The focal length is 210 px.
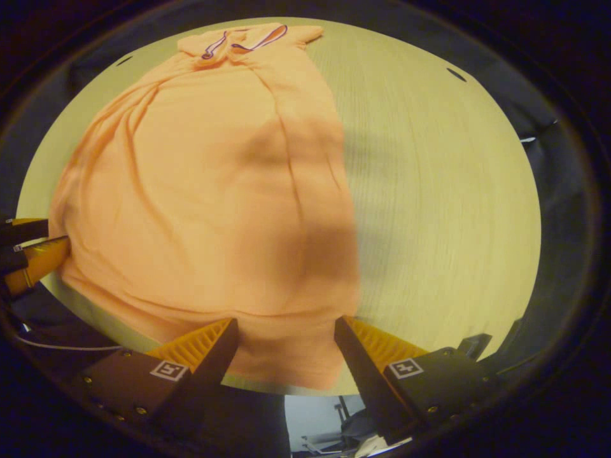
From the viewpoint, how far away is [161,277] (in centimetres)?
11.7

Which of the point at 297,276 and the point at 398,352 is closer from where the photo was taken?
the point at 398,352

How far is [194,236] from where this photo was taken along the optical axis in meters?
0.12

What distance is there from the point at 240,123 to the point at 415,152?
14.5cm

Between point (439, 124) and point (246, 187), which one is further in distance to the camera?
point (439, 124)

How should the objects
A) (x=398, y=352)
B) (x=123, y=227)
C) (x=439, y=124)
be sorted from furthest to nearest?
1. (x=439, y=124)
2. (x=123, y=227)
3. (x=398, y=352)

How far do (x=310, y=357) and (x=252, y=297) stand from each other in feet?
0.24

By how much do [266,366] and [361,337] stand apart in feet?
0.28

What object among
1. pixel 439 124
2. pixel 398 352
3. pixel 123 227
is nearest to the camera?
pixel 398 352

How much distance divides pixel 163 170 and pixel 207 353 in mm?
144

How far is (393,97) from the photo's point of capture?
0.513 ft

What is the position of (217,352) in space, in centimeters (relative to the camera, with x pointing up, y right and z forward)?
(-8.2, -5.0, 9.1)

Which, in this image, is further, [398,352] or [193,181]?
[193,181]

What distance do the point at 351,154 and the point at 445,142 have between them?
0.12 m

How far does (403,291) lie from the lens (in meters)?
0.13

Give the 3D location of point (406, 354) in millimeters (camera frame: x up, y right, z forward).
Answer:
(-74, 56, 79)

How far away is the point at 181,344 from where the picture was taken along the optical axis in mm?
83

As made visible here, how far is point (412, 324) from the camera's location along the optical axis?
131mm

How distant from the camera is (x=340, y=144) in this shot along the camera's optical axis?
140 millimetres

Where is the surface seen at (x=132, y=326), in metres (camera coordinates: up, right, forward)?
(-0.100, -0.154, 0.113)

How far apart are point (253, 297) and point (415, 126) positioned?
0.22 meters

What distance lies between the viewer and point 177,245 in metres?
0.12

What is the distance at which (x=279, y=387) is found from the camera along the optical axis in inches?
5.00
